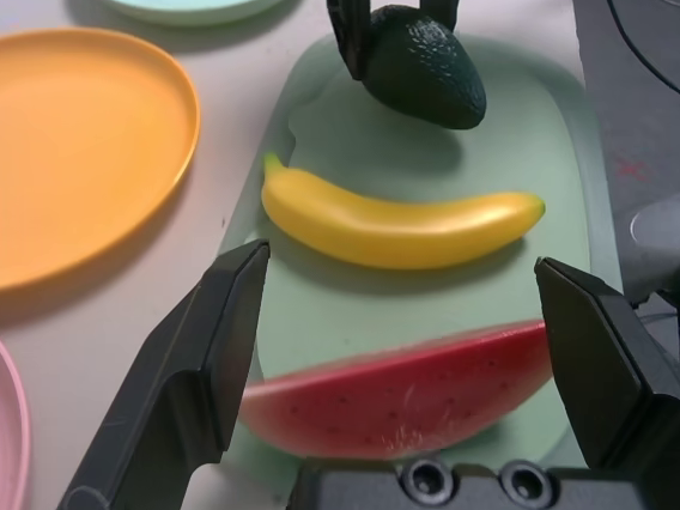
How much distance separates the camera from the avocado? (in centimetres)

27.1 centimeters

will need to grip the avocado, how wide is it
(in centimetres)

7.0 centimeters

How far is the red watermelon wedge at 416,399 located from the avocado at 420,73? (in centimetres)

18.9 centimeters

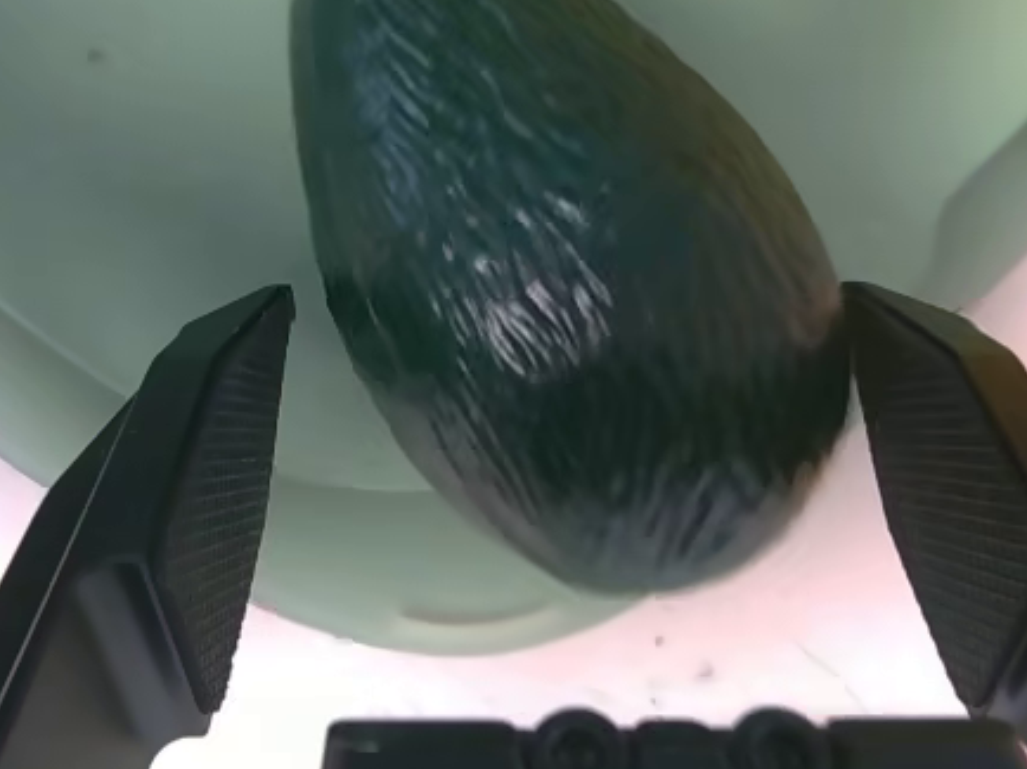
How much distance separates the camera from the avocado? (in centimetres)

9.5 centimeters

